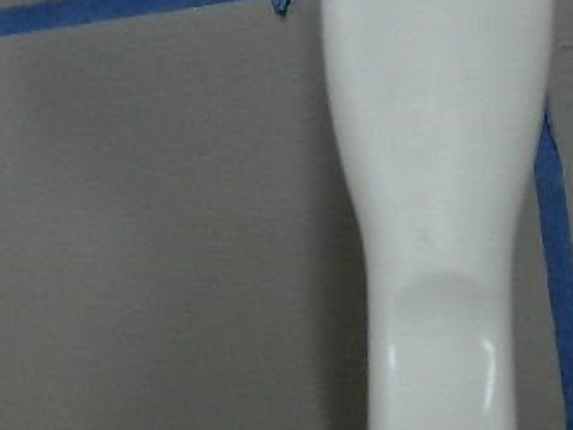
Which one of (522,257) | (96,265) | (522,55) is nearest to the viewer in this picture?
(522,55)

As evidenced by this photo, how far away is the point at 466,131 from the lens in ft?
0.42

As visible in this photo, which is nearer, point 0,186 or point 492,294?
point 492,294

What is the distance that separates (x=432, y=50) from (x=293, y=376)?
0.596ft

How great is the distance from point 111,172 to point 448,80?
0.18 meters

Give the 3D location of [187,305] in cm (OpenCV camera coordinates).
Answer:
(-3.5, 3.2, 28.7)

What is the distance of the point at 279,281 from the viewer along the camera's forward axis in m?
0.28

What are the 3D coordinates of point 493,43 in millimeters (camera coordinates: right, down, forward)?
(34, -28, 125)

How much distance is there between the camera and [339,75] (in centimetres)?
13.3

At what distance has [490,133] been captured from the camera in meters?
0.13

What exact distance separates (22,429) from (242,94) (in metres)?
0.14

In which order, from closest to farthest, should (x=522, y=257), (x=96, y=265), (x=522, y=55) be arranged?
1. (x=522, y=55)
2. (x=522, y=257)
3. (x=96, y=265)

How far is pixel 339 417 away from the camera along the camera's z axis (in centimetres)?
28.4

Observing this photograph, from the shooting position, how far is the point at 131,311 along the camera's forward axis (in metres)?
0.29

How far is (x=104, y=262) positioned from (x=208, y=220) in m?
0.04

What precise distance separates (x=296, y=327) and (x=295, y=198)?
4.6 cm

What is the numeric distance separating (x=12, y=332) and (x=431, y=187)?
8.37 inches

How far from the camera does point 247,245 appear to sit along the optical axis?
0.28 m

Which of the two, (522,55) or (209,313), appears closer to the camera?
(522,55)

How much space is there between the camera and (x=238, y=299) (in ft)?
0.93

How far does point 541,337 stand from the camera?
0.27m

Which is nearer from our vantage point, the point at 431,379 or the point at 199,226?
the point at 431,379

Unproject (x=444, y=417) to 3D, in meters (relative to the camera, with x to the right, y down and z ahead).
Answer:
(0.026, 0.033, 0.132)
